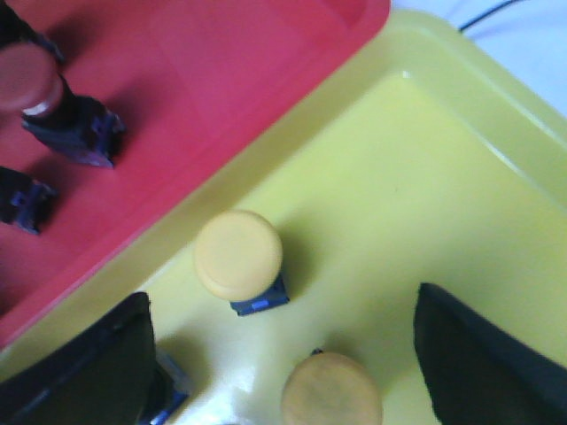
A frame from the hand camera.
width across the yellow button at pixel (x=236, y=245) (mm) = 37
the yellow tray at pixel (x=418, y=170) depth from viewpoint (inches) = 10.3
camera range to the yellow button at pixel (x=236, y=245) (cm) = 18.2
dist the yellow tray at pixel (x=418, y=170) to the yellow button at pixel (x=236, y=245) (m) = 0.133
